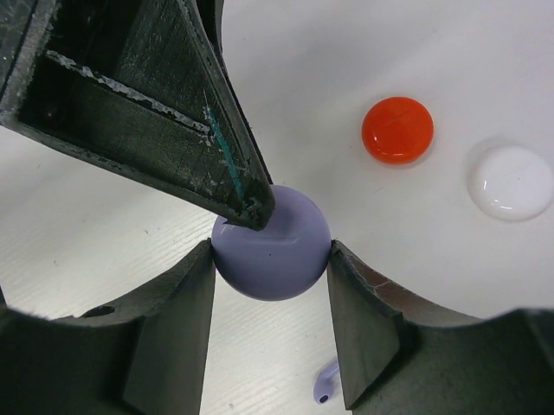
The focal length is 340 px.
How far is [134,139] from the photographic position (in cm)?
10.3

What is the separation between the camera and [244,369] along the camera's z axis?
24.8 centimetres

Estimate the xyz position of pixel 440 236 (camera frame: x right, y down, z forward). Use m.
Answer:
(0.114, 0.019, 0.235)

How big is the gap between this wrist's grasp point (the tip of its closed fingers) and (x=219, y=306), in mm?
130

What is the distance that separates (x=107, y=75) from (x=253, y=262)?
0.08 m

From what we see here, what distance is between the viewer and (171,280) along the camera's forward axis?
9.6 cm

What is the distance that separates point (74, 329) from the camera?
0.140 feet

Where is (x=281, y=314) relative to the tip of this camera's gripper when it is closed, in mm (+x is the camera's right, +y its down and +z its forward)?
(5, 61, 99)

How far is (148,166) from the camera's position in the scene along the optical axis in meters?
0.10

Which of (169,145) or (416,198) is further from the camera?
(416,198)

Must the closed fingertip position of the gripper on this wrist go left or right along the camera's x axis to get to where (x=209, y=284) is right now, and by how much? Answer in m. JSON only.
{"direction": "left", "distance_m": 0.022}

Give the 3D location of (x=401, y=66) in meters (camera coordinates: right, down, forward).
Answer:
(0.096, -0.110, 0.259)

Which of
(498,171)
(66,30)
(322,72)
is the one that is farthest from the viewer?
(322,72)

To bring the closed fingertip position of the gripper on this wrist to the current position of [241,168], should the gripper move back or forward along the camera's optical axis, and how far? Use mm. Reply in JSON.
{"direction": "back", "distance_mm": 41}

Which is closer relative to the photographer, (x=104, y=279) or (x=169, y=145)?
(x=169, y=145)

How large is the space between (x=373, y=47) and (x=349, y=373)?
0.25 meters

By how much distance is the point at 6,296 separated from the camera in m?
0.30

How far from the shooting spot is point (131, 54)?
0.318 ft

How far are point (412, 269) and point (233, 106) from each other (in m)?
0.18

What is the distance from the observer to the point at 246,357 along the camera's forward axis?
249 mm

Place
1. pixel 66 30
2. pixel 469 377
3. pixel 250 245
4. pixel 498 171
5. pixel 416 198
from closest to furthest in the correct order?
pixel 469 377 < pixel 66 30 < pixel 250 245 < pixel 498 171 < pixel 416 198

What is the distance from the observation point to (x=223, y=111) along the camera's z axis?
0.340 ft

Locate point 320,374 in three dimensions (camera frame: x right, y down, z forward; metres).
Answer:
(0.031, 0.116, 0.235)

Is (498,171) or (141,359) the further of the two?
(498,171)

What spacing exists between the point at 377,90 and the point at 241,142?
191 millimetres

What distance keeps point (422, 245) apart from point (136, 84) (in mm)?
209

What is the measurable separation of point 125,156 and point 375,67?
0.22 m
